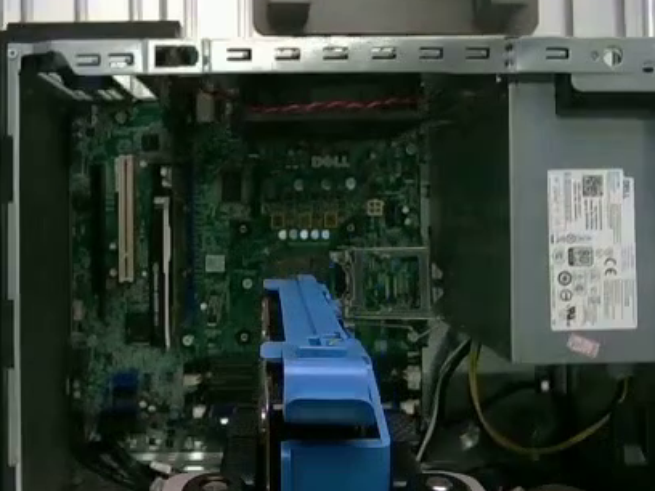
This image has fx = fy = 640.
Operator: How far back from the lens is the spot at pixel 553,53? A rough figure will do.
Robot: roughly 0.30 meters
Operator: Where along the depth axis is the spot at pixel 353,424, counting from the camera? A rough figure will do.
Robot: roughly 0.13 meters
Operator: need distance the spot at pixel 585,398 to the spot at pixel 172,405
A rough figure will do.
Robot: roughly 0.28 meters
Operator: Along the viewing direction, how far away is the spot at pixel 585,398? A rough figure will do.
Robot: roughly 0.46 meters
Operator: What distance separates the spot at pixel 172,405 from the camera? A rough figure will do.
Robot: roughly 0.44 meters
Operator: Report the depth value at the spot at pixel 402,175. A rough figure will do.
Robot: roughly 0.45 meters
Operator: For this image, determine the depth of the spot at pixel 355,164. A rough figure will do.
Robot: roughly 0.45 meters
Operator: Range to the spot at pixel 243,368? A rough figure will do.
Robot: roughly 0.44 meters
